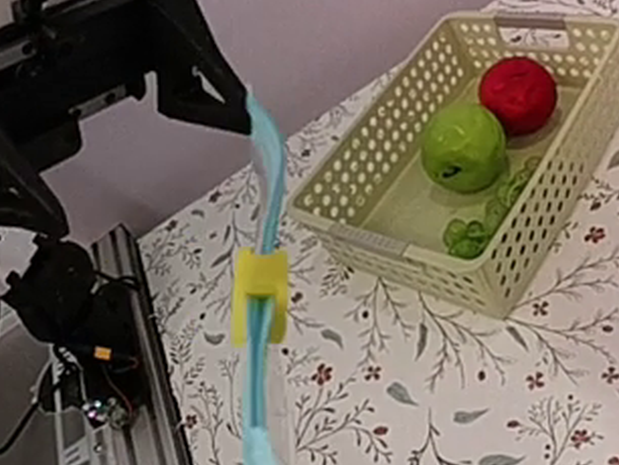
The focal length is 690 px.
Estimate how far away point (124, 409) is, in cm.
63.6
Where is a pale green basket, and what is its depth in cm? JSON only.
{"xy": [373, 205], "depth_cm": 65.7}
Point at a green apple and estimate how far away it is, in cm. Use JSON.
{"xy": [462, 148], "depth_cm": 55.8}
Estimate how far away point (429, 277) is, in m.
0.519
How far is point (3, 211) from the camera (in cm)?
27.2
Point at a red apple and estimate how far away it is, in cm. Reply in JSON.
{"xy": [520, 91], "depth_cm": 57.2}
